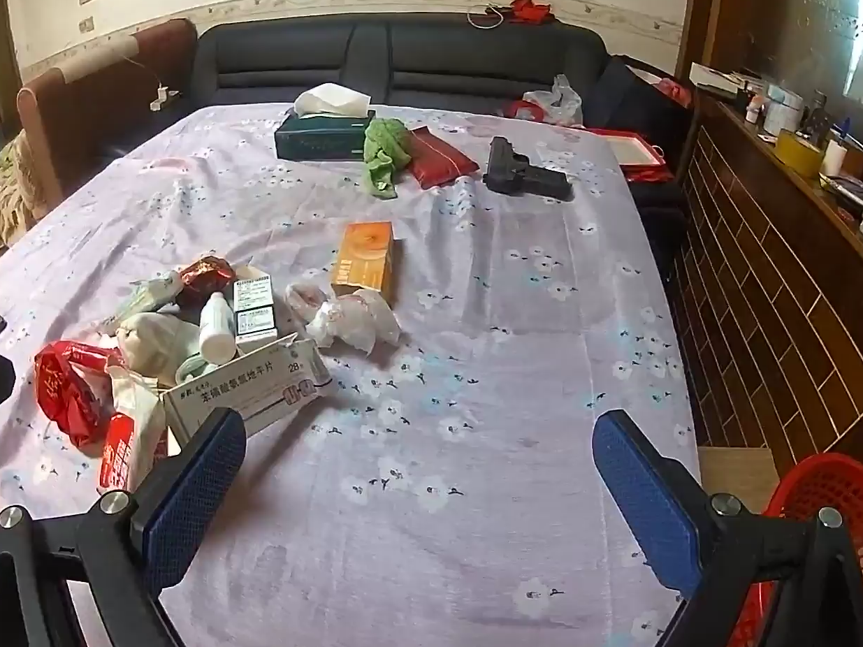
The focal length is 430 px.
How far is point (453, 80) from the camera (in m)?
1.427
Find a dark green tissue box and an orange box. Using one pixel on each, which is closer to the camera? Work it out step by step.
Dark green tissue box: at (312, 138), depth ≈ 58.4 cm
Orange box: at (363, 264), depth ≈ 39.1 cm
Comparison: 39.1 < 58.4
Closer: orange box
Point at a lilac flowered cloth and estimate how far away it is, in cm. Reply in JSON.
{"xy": [421, 541], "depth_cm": 23.0}
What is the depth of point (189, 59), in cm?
166.5
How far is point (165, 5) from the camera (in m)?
1.631
